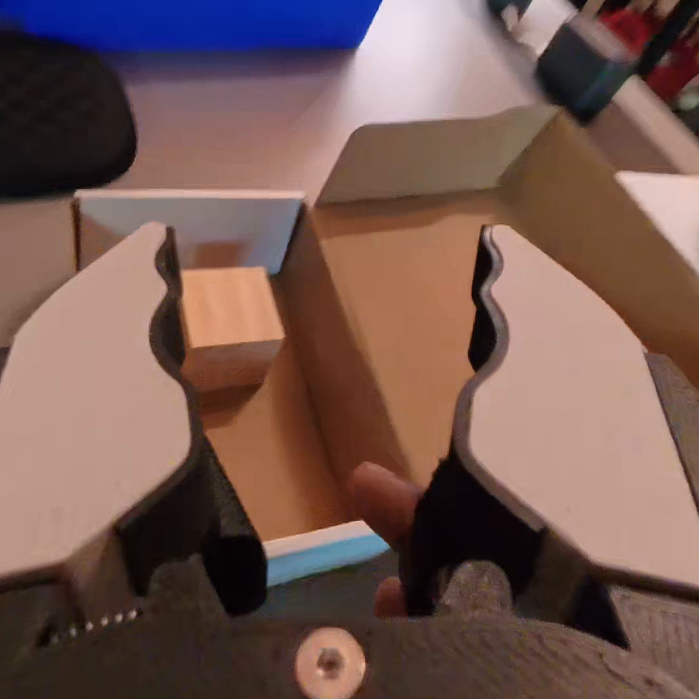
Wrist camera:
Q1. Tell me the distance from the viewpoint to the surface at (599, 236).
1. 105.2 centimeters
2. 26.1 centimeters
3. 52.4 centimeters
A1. 2.

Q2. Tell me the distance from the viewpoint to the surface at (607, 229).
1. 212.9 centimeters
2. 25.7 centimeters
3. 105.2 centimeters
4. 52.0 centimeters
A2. 2.

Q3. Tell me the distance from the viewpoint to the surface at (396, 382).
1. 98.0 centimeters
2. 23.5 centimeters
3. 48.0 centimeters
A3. 2.

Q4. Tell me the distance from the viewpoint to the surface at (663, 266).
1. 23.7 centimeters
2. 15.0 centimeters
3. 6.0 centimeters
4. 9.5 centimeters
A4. 1.

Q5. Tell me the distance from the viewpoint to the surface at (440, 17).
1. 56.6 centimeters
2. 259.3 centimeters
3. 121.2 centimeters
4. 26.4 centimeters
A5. 1.

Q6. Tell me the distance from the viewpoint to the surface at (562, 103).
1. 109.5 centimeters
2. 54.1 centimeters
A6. 2.

